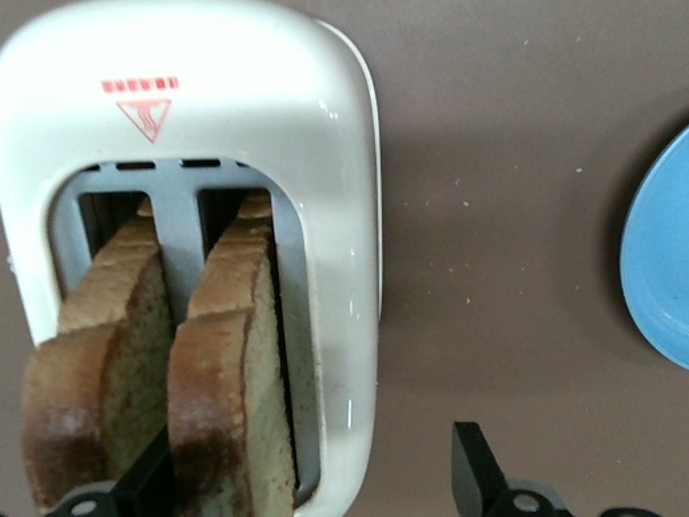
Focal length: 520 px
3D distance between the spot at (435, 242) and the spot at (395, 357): 9.1 cm
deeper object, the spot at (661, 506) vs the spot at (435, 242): The spot at (661, 506)
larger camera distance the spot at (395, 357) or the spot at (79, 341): The spot at (395, 357)
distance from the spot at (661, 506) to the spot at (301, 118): 43.7 cm
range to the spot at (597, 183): 32.1 cm
